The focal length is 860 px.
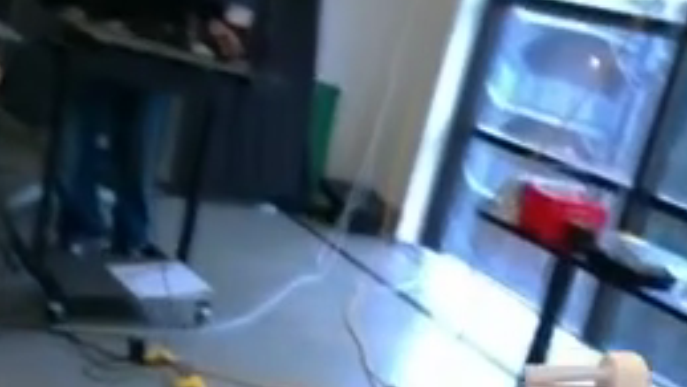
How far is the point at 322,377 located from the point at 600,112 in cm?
226.7

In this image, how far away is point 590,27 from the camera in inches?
183.95

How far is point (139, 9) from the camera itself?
10.221 feet

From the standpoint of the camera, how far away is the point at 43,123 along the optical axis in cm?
344.9

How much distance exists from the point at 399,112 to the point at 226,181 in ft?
3.651

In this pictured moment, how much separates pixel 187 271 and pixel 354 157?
2067 mm

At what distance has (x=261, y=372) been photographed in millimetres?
3122

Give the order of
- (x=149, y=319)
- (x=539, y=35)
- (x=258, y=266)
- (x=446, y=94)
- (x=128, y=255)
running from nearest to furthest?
(x=149, y=319), (x=128, y=255), (x=258, y=266), (x=539, y=35), (x=446, y=94)

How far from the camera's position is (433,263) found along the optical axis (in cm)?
515.6

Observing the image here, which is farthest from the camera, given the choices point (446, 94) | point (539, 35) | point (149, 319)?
point (446, 94)

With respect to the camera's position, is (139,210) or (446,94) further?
(446,94)

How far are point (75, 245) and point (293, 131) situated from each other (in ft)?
6.567

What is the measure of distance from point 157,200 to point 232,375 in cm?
118.4

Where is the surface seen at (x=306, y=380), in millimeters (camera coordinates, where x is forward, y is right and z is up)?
(3134, -126, -674)

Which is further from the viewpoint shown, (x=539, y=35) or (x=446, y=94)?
(x=446, y=94)

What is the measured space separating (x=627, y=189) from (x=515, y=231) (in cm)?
178.9

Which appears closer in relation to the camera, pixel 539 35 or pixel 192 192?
pixel 192 192

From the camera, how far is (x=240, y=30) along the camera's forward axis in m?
3.195

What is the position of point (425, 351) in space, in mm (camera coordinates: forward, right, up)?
(3785, 366, -699)

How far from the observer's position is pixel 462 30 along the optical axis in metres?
5.382

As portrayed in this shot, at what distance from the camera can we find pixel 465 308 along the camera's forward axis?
439.7 centimetres

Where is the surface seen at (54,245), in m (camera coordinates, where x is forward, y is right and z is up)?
(3.462, -1.035, -0.207)

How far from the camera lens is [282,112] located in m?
5.268
